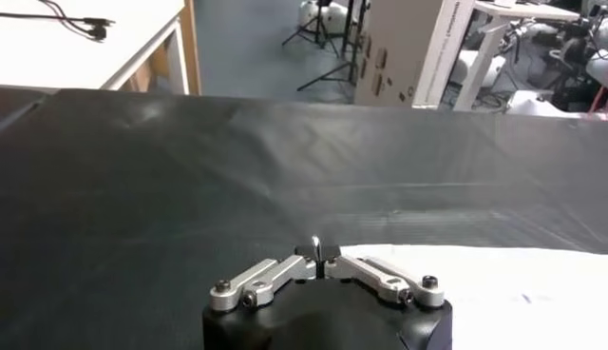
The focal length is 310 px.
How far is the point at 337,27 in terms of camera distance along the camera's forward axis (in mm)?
3304

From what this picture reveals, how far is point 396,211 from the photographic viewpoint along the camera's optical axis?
0.869ft

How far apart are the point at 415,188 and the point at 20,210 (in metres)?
0.320

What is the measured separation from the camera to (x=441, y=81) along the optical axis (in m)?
1.137

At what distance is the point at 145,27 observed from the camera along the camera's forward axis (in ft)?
2.002

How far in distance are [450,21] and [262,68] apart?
1.816 metres

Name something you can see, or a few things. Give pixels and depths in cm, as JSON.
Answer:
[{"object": "shirt", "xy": [495, 289], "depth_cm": 21.5}]

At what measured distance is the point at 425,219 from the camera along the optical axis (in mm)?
261

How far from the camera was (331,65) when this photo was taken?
2.767 metres

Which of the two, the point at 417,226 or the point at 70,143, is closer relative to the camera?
the point at 417,226

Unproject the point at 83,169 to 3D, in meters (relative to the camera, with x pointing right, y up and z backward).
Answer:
(-0.192, 0.006, -0.268)

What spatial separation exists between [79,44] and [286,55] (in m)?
2.531

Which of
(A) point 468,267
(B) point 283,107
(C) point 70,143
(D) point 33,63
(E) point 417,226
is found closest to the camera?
(A) point 468,267

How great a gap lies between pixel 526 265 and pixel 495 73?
2871mm

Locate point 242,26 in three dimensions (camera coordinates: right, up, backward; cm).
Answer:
(-68.5, 165.7, -344.0)

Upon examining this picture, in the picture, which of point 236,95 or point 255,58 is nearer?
point 236,95

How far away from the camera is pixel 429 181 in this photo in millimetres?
301

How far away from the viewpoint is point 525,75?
9.706ft
